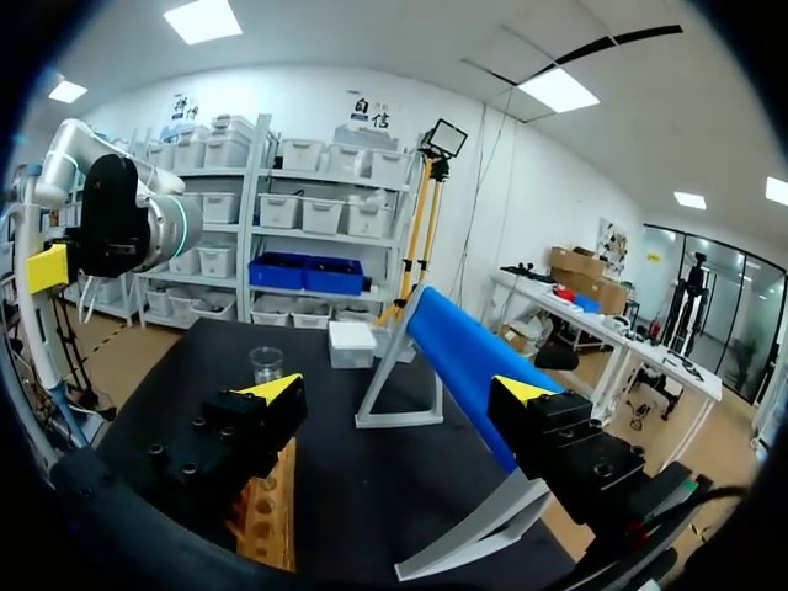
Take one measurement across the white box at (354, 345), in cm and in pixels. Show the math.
Actual size ≈ 10.3 cm
Endpoints: (330, 345), (374, 345)
Size in the image = 374 - 330 = 44 px
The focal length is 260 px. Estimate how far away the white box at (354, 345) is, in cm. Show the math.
Distance from the camera = focal length * actual size / size in the image = 260 * 10.3 / 44 = 60.9 cm
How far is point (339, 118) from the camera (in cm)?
196.9
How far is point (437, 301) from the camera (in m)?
0.32
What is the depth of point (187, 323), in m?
1.62
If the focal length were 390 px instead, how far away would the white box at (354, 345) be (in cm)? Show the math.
Distance from the camera = focal length * actual size / size in the image = 390 * 10.3 / 44 = 91.3 cm
